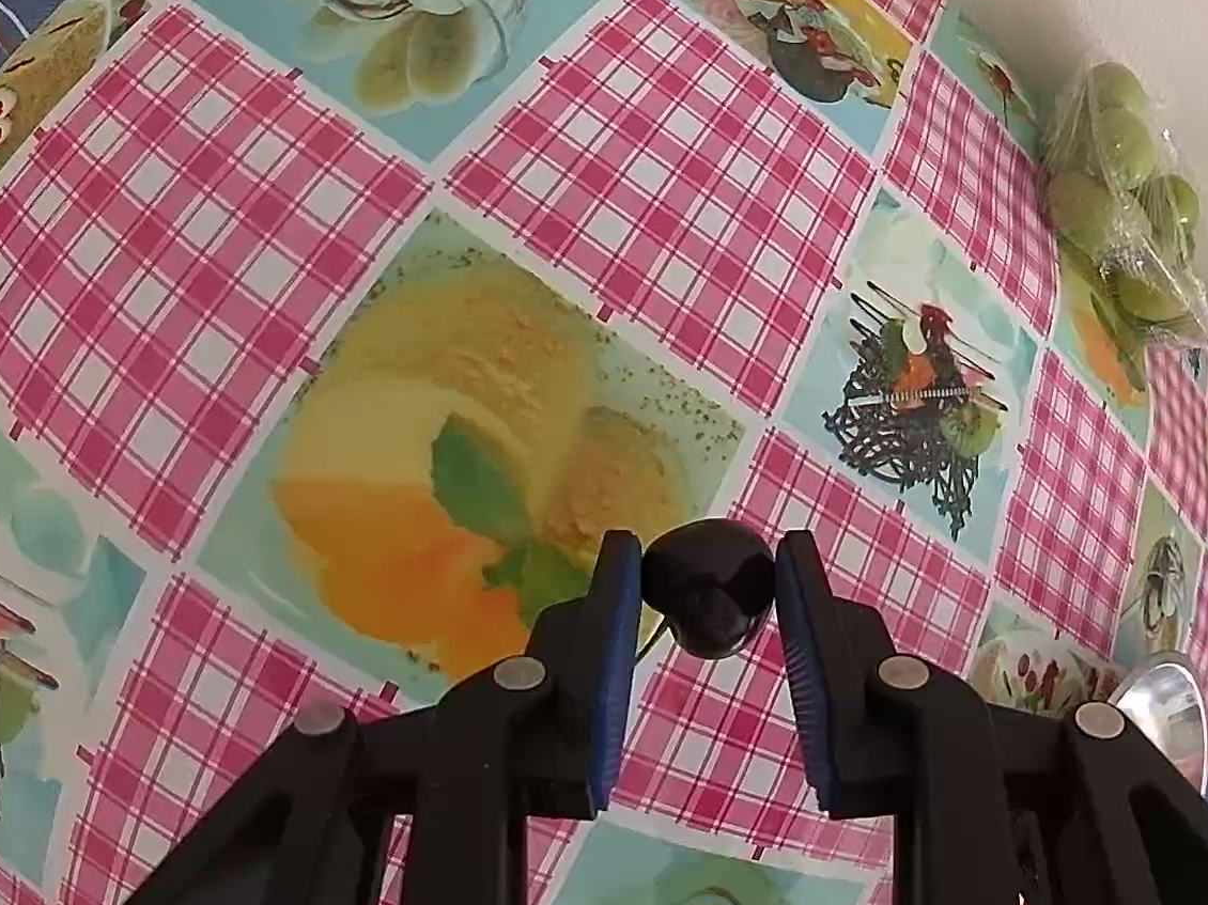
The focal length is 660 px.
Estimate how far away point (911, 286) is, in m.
0.253
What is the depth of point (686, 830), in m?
0.160
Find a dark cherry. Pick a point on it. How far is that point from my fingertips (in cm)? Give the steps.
Where the fingertips would meet: pixel (700, 554), depth ≈ 13.1 cm
Dark cherry: pixel (707, 576), depth ≈ 11.6 cm
Ahead = object depth - fingertip depth = 11.6 - 13.1 = -1.5 cm
Right of the fingertips ≈ 0.1 cm
Down from the fingertips ≈ 0.0 cm
Distance = sqrt(ahead^2 + right^2 + down^2) = sqrt((-1.5)^2 + 0.1^2 + 0.0^2) = 1.5 cm
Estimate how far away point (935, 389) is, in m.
0.247
